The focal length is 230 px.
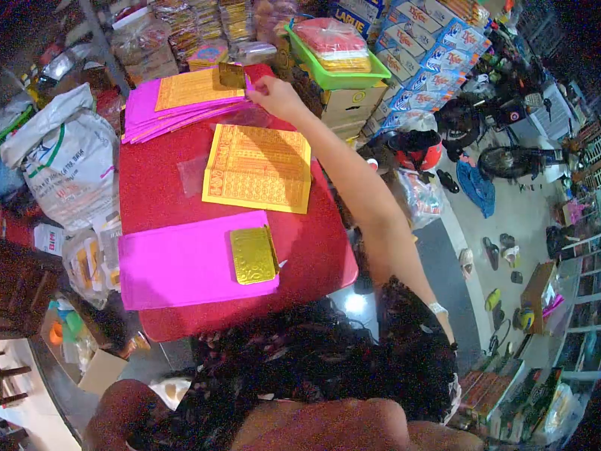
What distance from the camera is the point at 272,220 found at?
434 millimetres

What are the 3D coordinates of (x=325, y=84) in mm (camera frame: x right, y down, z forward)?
(83, -425, 603)

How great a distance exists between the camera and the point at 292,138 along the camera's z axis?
1.526ft

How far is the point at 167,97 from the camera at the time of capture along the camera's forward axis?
40.1 centimetres

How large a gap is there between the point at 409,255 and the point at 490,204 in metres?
1.853

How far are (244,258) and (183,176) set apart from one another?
21.3cm

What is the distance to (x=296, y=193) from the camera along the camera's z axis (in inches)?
17.35

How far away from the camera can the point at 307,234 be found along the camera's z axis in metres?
0.434

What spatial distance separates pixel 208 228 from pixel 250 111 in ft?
0.881

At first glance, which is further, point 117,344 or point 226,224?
point 117,344

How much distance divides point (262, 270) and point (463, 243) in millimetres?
1461

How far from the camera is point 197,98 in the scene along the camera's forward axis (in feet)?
1.353

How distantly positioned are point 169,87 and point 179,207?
0.302 meters

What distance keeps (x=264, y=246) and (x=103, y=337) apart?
2.999ft

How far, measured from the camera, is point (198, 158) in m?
0.430

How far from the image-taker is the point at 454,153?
140.9 cm

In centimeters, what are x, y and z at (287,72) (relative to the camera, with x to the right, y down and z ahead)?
(-4.2, -62.8, 80.0)

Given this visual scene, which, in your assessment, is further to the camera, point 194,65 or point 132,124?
point 194,65

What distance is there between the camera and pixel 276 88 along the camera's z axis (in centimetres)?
35.7

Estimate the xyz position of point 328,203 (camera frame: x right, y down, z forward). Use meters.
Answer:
(0.056, -0.044, 0.458)
